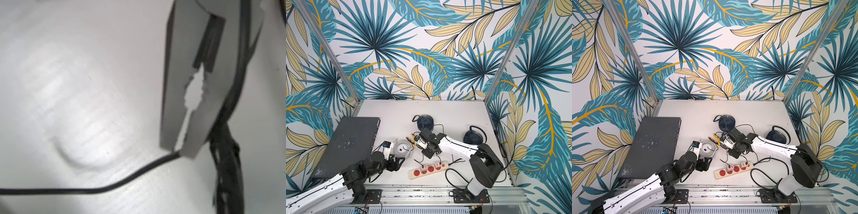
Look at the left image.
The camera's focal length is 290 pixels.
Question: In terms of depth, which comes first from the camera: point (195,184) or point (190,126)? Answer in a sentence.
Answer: From the camera's viewpoint, the closer of point (195,184) and point (190,126) is point (190,126).

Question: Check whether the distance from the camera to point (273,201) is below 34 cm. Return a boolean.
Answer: true

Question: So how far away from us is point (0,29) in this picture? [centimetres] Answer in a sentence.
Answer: In this image, the depth of point (0,29) is roughly 14.6 cm.

